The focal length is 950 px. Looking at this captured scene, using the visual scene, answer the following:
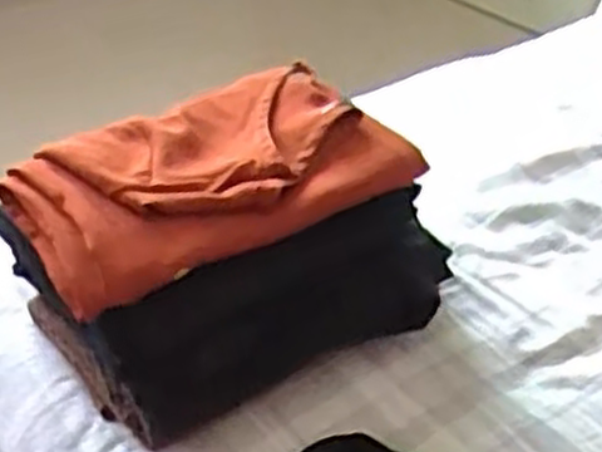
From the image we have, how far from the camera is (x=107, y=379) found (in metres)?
0.637

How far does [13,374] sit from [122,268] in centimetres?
18.0

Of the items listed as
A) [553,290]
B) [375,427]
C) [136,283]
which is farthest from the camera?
[553,290]

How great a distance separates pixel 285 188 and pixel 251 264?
2.40 inches

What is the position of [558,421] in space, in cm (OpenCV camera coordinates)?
(17.0, 12.9, 66.2)

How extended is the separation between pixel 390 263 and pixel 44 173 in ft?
0.805

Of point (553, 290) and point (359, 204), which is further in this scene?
point (553, 290)

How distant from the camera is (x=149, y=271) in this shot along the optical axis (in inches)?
23.14

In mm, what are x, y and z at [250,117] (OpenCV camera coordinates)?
(-39, -82, 717)

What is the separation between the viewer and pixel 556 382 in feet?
2.280

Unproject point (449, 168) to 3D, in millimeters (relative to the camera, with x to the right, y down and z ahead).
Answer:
(134, -53, 887)

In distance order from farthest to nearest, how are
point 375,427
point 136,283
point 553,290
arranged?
point 553,290
point 375,427
point 136,283

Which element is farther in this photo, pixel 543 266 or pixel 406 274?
pixel 543 266

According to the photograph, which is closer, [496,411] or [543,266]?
[496,411]

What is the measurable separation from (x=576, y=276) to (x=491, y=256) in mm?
68

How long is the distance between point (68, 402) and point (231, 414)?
0.386 ft

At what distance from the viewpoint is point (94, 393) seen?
65.9 centimetres

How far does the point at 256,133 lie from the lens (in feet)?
2.286

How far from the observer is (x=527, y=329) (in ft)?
2.417

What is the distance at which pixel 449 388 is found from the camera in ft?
2.248

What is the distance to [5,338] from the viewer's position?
72.6cm

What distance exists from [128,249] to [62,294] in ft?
0.161

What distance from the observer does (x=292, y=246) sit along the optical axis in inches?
25.01
